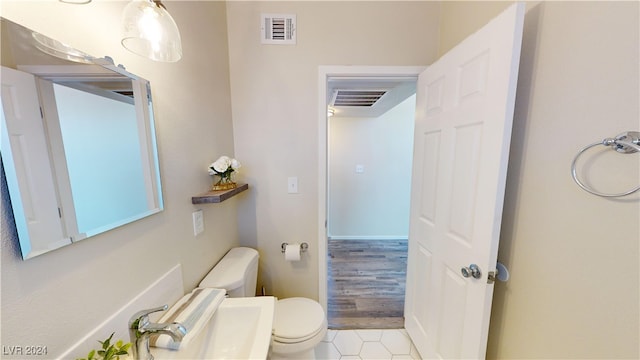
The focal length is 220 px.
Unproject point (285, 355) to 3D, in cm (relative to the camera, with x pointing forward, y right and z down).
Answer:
(124, -20, 100)

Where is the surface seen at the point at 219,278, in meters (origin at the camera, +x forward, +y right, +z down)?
(1.18, -0.55, 0.53)

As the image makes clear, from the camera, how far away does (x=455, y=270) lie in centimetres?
110

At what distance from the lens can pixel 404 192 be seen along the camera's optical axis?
352 cm

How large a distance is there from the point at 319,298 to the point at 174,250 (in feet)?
3.81

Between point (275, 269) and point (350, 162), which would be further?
point (350, 162)

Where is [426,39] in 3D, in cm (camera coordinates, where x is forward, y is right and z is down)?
(146, 72, -94)

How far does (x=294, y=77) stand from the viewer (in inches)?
58.7

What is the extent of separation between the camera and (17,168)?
46 cm

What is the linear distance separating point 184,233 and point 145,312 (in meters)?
0.43

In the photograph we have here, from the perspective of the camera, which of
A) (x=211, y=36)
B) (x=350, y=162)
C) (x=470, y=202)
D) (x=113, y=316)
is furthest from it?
(x=350, y=162)

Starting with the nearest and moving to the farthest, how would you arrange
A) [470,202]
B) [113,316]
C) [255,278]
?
1. [113,316]
2. [470,202]
3. [255,278]

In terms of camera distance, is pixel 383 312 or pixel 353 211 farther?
pixel 353 211

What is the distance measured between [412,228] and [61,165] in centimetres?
171

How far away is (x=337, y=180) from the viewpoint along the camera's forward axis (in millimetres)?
3492

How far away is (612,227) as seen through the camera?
625mm

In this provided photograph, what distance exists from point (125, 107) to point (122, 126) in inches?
2.7

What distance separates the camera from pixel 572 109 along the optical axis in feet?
2.35

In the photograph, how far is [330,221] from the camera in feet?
11.8

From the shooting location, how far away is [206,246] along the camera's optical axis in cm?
123

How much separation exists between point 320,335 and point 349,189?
2.41 meters

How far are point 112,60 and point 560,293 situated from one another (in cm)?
169

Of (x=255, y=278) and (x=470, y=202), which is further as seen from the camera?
(x=255, y=278)
